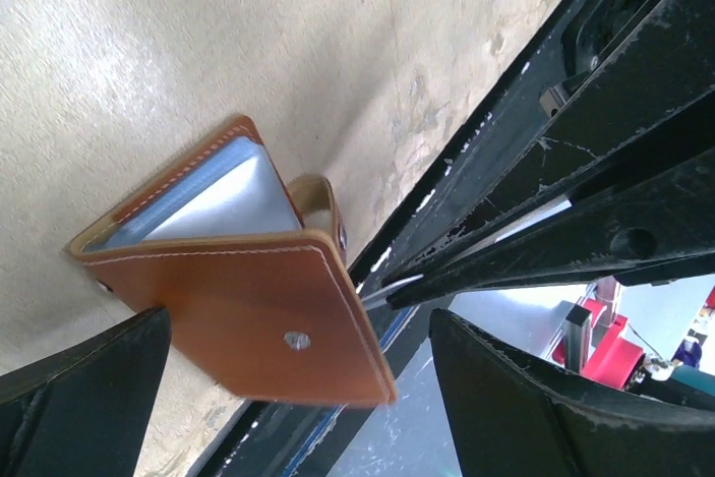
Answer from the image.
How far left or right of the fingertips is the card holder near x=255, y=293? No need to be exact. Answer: The TCP must translate sideways to align with the card holder near x=255, y=293, by 1 cm to the left.
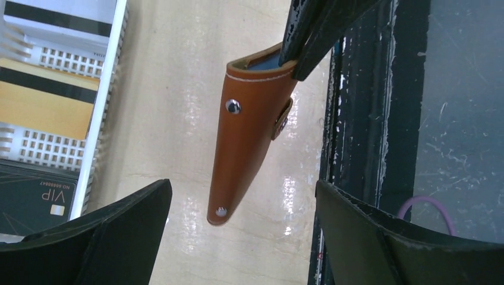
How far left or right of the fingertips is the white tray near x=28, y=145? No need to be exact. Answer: The TCP must translate sideways to align with the white tray near x=28, y=145, by 22 cm to the left.
